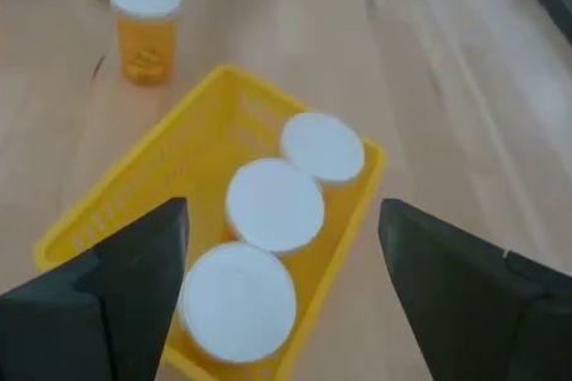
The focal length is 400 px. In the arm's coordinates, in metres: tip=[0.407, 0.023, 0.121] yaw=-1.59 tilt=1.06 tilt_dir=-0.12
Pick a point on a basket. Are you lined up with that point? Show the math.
Basket: at (217, 132)
Going straight down, the gripper lands at: (248, 303)
Offset right in the picture ~ -0.012 m
Offset up in the picture ~ 0.136 m
Picture right, in the arm's axes = (cos(yaw), sin(yaw)) = (cos(-1.59), sin(-1.59)) = (-0.019, -1.000)
Picture up, in the arm's axes = (-sin(yaw), cos(yaw)) = (1.000, -0.019)
Move = offset right * picture right + offset up * picture up = -0.012 * (-0.019, -1.000) + 0.136 * (1.000, -0.019) = (0.136, 0.009) m
New position = tip + move = (0.407, 0.023) + (0.136, 0.009) = (0.543, 0.032) m
Length of the move = sqrt(0.136**2 + 0.009**2) = 0.136 m
Lined up (within 0.02 m)? 0.136 >= 0.02, so no
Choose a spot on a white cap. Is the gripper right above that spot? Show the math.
White cap: at (320, 143)
Going straight down, the gripper lands at: (248, 303)
Offset right in the picture ~ 0.041 m
Offset up in the picture ~ 0.093 m
Picture right, in the arm's axes = (cos(yaw), sin(yaw)) = (cos(-1.59), sin(-1.59)) = (-0.019, -1.000)
Picture up, in the arm's axes = (-sin(yaw), cos(yaw)) = (1.000, -0.019)
Move = offset right * picture right + offset up * picture up = 0.041 * (-0.019, -1.000) + 0.093 * (1.000, -0.019) = (0.092, -0.043) m
New position = tip + move = (0.407, 0.023) + (0.092, -0.043) = (0.499, -0.020) m
Length of the move = sqrt(0.092**2 + (-0.043)**2) = 0.102 m
Lined up (within 0.02 m)? 0.102 >= 0.02, so no
